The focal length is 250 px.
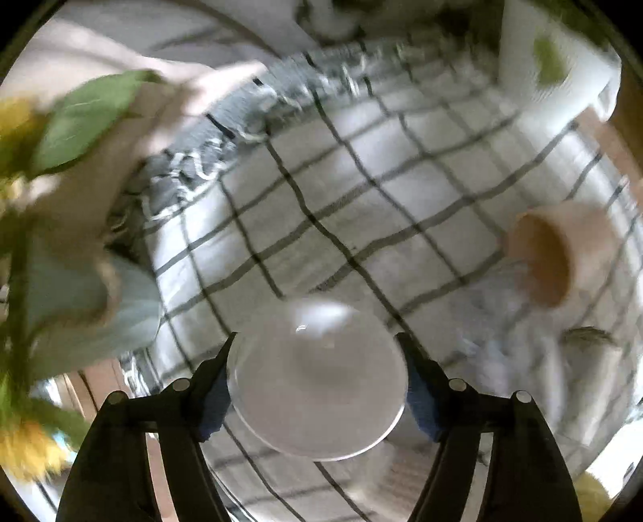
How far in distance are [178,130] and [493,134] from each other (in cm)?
33.6

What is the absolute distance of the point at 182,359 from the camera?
207mm

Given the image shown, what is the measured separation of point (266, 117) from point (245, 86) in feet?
0.158

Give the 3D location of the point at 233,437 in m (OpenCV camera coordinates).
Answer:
(-0.080, 0.154, 0.183)

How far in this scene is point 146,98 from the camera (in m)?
0.129

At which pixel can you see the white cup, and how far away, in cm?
(317, 385), 9.0 cm

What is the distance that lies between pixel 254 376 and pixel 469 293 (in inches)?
6.33

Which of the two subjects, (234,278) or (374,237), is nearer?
(374,237)

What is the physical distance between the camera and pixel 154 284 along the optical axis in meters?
0.224

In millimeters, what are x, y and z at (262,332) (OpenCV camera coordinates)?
(-23, 24, 96)

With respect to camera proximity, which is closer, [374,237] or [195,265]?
[374,237]

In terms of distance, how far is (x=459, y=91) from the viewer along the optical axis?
189mm

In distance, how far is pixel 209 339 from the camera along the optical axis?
0.203 metres

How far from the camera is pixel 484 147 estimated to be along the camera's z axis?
177 mm

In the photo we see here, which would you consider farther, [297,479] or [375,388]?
[297,479]

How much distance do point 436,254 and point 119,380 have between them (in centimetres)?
40.2

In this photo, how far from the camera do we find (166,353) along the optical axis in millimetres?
212

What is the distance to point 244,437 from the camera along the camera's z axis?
18.1 cm
